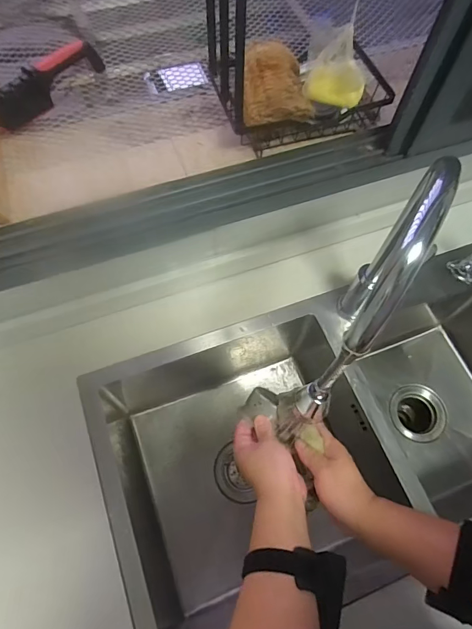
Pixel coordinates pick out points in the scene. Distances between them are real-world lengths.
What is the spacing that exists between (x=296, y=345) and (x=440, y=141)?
1.344ft

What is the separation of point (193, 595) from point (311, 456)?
1.220 feet

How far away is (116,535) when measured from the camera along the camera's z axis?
0.539 m

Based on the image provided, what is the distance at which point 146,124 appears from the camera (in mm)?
685

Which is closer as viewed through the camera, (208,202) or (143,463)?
(208,202)

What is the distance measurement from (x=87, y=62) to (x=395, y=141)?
21.56 inches

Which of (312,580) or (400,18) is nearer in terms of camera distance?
(312,580)

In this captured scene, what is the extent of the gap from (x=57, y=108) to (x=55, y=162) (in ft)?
0.364

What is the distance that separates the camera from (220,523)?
72.0cm

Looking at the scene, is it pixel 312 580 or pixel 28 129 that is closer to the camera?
pixel 312 580

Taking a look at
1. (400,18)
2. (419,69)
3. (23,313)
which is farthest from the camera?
(400,18)

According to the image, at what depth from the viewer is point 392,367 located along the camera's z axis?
872 millimetres

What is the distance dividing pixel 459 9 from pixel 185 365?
67.0cm

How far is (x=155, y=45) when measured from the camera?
2.575 ft

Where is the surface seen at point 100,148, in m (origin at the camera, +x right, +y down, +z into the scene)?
(-0.213, -0.262, 0.652)

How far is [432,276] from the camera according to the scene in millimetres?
759

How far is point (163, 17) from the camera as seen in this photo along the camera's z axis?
81.9 cm

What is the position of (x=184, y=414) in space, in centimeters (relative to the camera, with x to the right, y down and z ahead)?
(-10.1, 19.6, 80.8)

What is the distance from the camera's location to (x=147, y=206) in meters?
0.587

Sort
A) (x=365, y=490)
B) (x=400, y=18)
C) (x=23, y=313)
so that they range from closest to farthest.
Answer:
(x=365, y=490)
(x=23, y=313)
(x=400, y=18)

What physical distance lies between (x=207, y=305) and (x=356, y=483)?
0.364 meters

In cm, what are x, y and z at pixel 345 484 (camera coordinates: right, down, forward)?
(11.9, 18.5, 44.7)

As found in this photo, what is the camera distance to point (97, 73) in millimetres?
733
